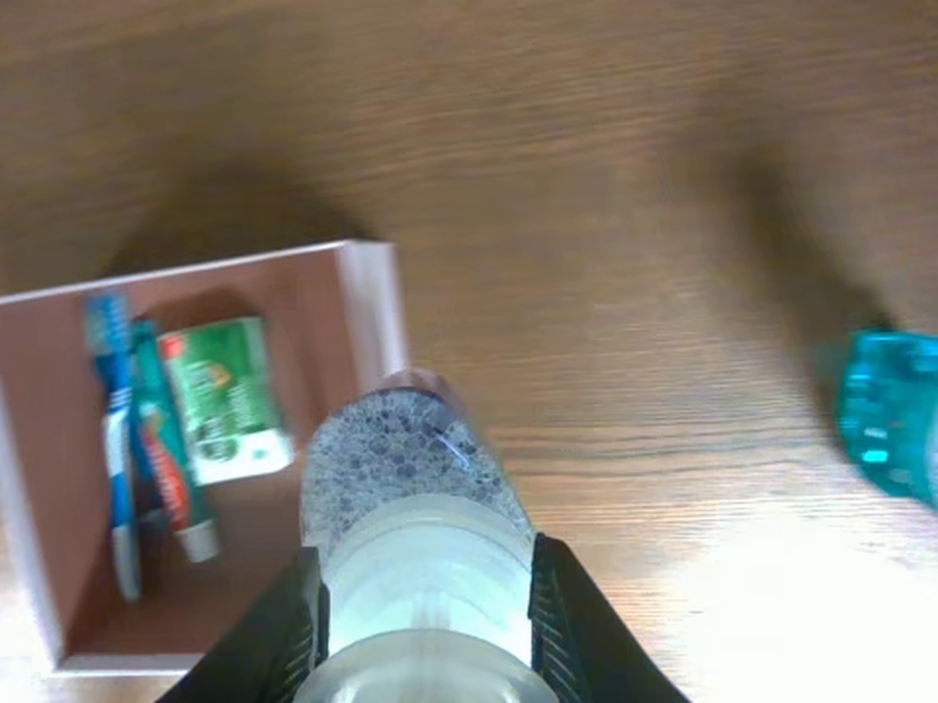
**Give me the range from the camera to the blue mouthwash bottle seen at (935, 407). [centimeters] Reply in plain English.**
Looking through the camera, the blue mouthwash bottle seen at (935, 407) is about 25.3 cm away.

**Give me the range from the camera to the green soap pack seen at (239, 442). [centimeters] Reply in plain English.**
Looking through the camera, the green soap pack seen at (239, 442) is about 34.8 cm away.

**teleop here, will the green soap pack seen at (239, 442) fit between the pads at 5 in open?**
yes

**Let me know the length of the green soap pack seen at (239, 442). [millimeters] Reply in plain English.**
Along its longest axis, the green soap pack seen at (239, 442) measures 85 mm.

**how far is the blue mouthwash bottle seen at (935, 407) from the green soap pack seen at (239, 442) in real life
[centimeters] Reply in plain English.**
The direct distance between the green soap pack seen at (239, 442) and the blue mouthwash bottle seen at (935, 407) works out to 32.0 cm.

